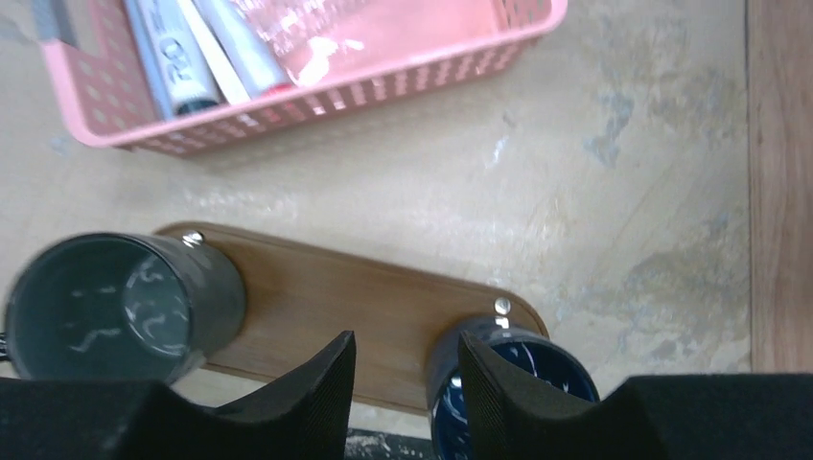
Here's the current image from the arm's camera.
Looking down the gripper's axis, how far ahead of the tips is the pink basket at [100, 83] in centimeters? 16.9 cm
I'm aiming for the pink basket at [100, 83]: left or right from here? Left
